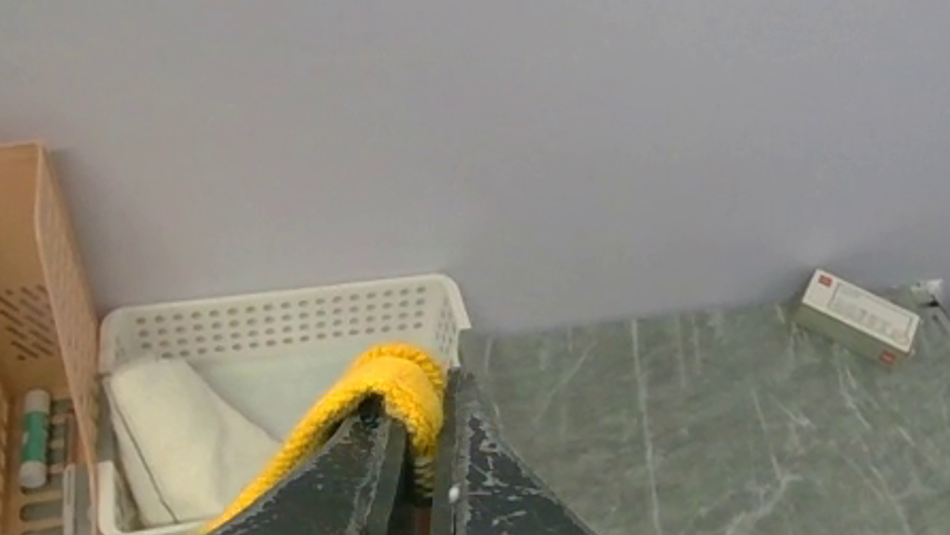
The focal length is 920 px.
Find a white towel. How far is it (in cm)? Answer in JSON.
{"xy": [194, 452], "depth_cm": 67.3}
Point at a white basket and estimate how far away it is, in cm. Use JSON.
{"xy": [275, 342], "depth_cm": 82.0}
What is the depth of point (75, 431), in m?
0.752
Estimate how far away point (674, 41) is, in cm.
68.6
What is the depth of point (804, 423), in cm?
85.8
